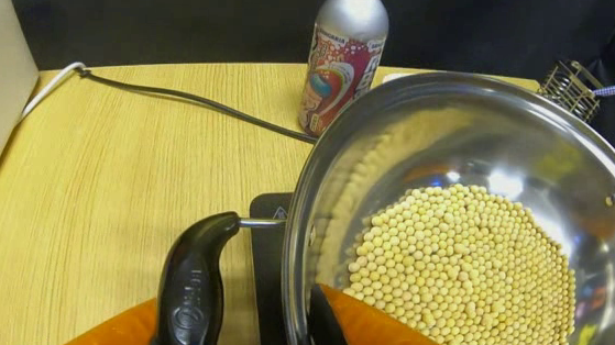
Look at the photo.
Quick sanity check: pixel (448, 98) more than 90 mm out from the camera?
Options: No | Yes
Yes
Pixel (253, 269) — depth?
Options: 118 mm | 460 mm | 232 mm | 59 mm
232 mm
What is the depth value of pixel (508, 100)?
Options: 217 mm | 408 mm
217 mm
